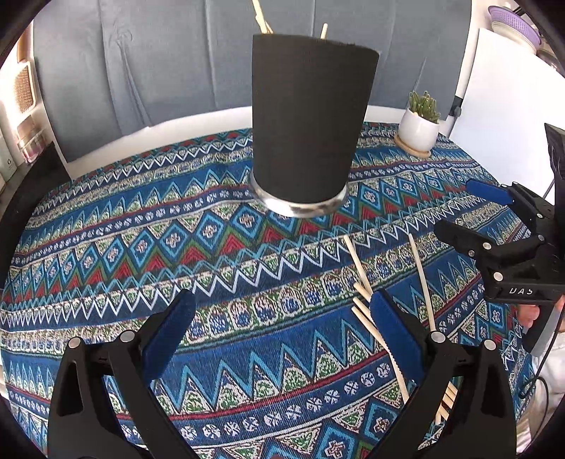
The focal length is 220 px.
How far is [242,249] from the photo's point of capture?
7.28 inches

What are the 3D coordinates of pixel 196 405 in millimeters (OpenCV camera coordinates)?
(-57, 118, 102)

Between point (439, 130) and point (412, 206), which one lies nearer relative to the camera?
point (412, 206)

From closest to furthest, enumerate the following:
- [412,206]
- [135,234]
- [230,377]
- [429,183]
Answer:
[230,377] < [135,234] < [412,206] < [429,183]

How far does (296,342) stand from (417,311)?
109 millimetres

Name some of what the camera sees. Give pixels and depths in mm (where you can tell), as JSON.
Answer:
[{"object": "white pot", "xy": [420, 130], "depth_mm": 297}, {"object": "tall black utensil holder", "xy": [310, 117], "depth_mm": 144}, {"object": "white panel", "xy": [501, 88]}]

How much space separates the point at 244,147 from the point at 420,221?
9.95 inches

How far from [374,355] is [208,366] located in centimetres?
12.0

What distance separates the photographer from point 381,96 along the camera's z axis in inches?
17.81

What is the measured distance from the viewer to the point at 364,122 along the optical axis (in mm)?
395

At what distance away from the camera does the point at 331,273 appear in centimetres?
17.4

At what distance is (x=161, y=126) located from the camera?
1.178 feet

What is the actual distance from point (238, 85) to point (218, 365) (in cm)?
44.0

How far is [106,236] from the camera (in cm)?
18.4

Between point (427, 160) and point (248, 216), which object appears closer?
point (248, 216)

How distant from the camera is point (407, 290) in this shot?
16.7cm

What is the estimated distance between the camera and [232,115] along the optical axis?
39.8 cm

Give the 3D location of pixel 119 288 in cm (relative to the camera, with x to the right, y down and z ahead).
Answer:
(-14.5, 5.2, 15.0)
